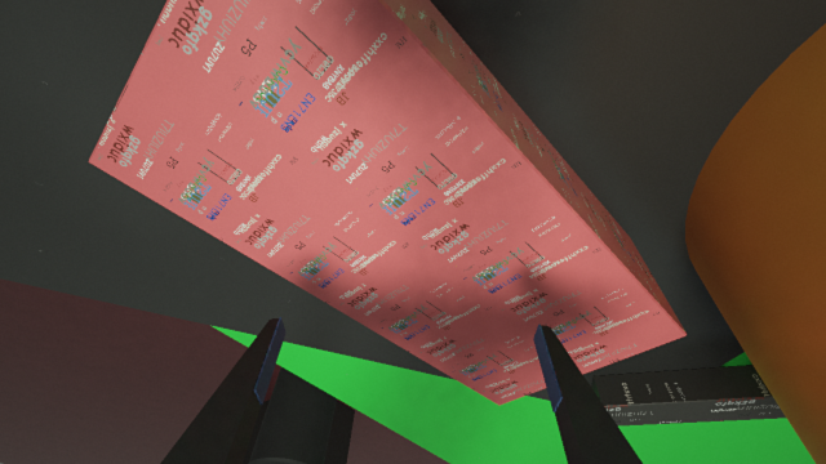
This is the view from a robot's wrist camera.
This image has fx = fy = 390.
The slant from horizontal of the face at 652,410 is 1 deg.
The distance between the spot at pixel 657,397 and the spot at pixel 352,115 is 13 inches.
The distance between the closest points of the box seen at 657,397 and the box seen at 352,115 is 5 inches.
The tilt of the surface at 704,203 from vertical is 4 deg.
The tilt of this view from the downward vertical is 40 deg.
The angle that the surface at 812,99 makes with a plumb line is 4 deg.
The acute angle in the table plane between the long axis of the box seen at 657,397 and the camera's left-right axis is 13 deg.
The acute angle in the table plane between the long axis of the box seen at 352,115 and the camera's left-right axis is 45 deg.
